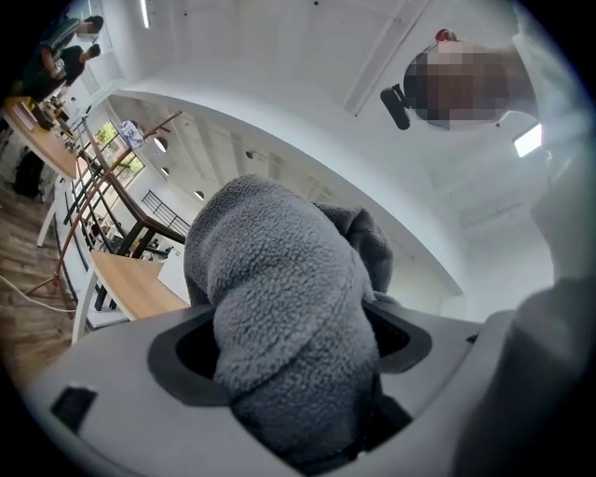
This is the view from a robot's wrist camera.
Input: Please estimate how far the spot at pixel (319,196) lies from the spot at pixel (191,188).
a. 639.2 cm b. 330.6 cm
Output: a.
Input: depth of the spot at pixel (191,188)
a. 581.9 cm b. 920.6 cm
Output: a.
Input: Is the spot at pixel (295,132) or the spot at pixel (278,163) the nearer one?
a. the spot at pixel (295,132) b. the spot at pixel (278,163)
Output: a.
